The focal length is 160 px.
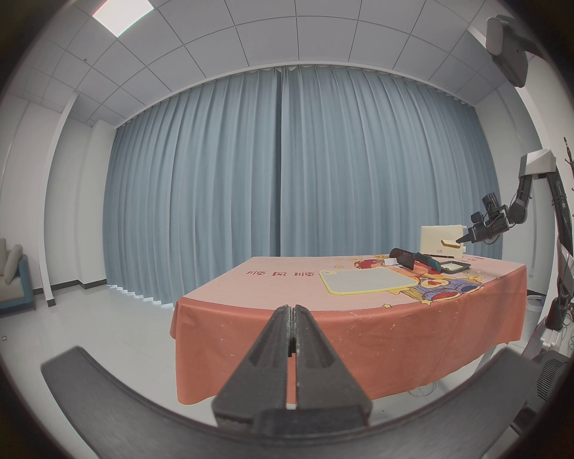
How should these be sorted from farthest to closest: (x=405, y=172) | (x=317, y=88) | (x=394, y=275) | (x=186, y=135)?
(x=186, y=135) → (x=317, y=88) → (x=405, y=172) → (x=394, y=275)

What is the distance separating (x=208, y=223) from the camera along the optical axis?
137.4cm

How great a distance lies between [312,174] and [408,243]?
3.543 feet

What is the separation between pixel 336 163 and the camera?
4.171 ft

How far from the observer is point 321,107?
1.278m

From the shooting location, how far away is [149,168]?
145.1cm

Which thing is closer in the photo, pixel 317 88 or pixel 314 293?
pixel 314 293

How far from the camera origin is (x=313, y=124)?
1.295 metres

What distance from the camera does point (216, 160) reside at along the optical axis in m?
1.369

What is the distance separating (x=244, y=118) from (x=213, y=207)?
995 mm

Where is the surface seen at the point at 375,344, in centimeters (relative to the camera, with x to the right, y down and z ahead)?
(16.3, 21.1, 21.8)

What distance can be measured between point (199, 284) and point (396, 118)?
260.6 cm

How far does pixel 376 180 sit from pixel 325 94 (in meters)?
1.057

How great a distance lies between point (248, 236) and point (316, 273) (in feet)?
2.991

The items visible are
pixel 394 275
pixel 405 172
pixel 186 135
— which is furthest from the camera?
pixel 186 135

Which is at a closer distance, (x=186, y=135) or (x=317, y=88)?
(x=317, y=88)

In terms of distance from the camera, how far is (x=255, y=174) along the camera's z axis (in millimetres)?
1337

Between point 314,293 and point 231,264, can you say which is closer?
point 314,293

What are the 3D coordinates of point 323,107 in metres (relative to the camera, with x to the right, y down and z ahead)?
(0.368, -1.196, 1.270)

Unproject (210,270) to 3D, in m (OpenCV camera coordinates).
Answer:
(-0.712, 0.395, 1.352)

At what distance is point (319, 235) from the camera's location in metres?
1.298

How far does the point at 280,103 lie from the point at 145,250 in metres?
2.239

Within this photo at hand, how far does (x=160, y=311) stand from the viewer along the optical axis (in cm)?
122.2
